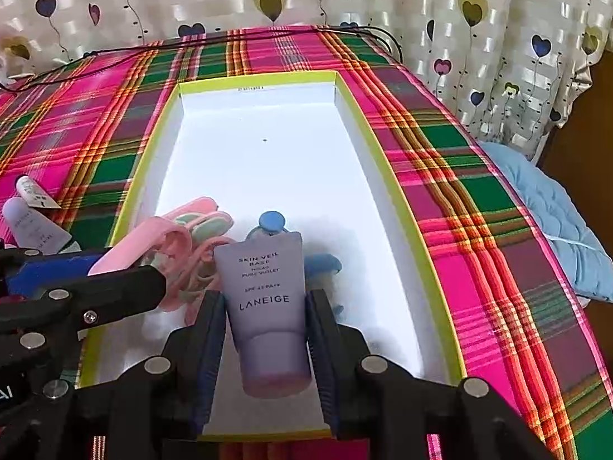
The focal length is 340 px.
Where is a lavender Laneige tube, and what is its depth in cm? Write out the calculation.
Location: (261, 272)
Edges: (230, 322), (304, 312)
Span in the image = sqrt((304 - 230)^2 + (322 - 312)^2) = 75 px
Physical span: about 2.6 cm
Distance from the camera = focal length * physical span / span in the image = 340 * 2.6 / 75 = 11.8 cm
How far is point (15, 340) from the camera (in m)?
0.065
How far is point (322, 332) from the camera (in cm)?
9.4
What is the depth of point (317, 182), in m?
0.233
